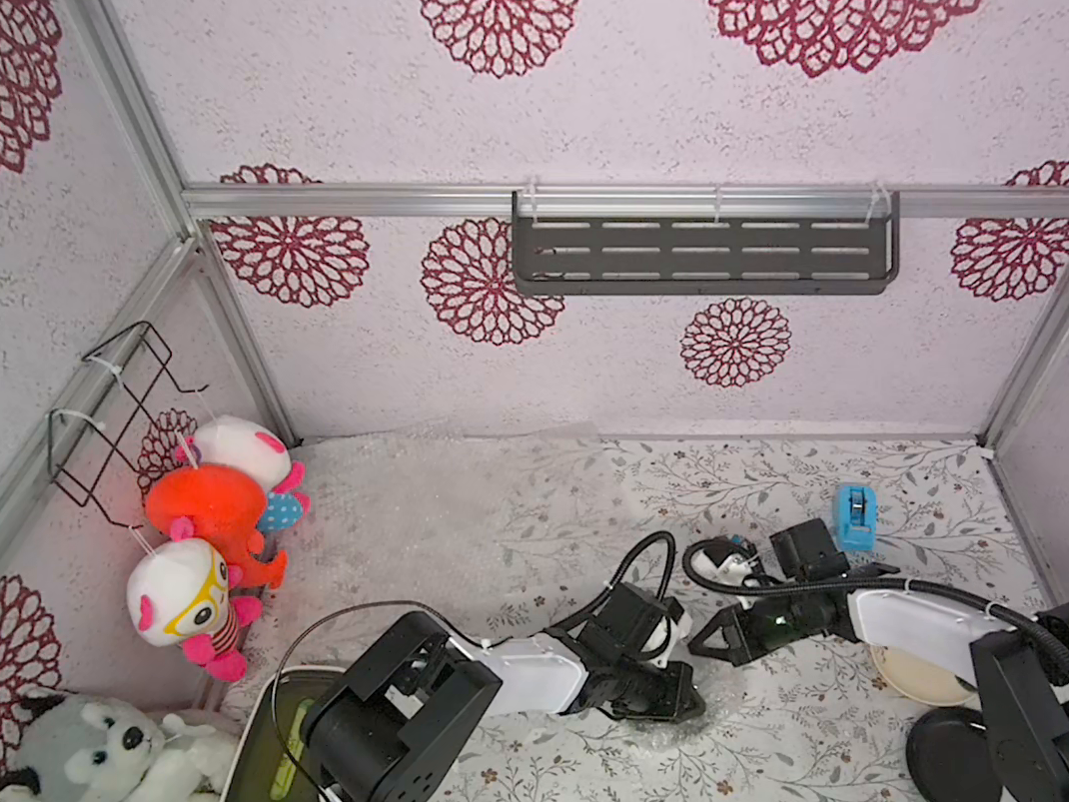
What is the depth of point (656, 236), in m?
0.950
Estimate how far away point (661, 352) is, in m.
1.159
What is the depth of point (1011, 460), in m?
1.255
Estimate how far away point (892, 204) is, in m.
0.930
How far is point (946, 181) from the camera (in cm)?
94.9
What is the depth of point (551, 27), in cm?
81.1
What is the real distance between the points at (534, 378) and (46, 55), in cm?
67.7
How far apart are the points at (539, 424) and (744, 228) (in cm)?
47.4
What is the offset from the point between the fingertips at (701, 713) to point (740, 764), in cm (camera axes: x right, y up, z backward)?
4.4, -5.5, 2.5
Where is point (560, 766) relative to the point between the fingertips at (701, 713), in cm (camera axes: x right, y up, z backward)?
-17.3, -5.6, 2.7
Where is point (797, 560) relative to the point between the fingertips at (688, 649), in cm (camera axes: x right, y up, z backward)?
10.5, 11.8, 11.9
